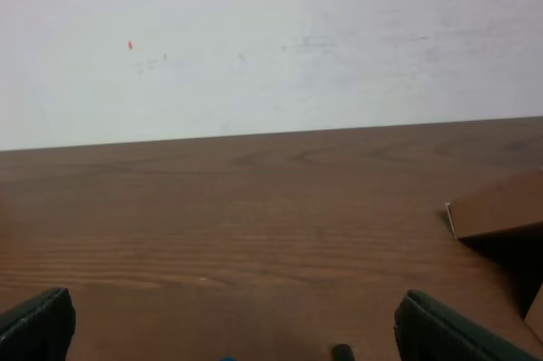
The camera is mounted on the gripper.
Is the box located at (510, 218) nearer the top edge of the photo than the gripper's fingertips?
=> yes
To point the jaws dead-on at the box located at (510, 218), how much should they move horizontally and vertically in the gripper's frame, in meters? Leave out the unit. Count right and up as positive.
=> 0.215, -0.067
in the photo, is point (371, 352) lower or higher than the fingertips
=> lower
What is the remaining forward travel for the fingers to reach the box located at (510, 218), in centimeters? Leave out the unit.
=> 15.7
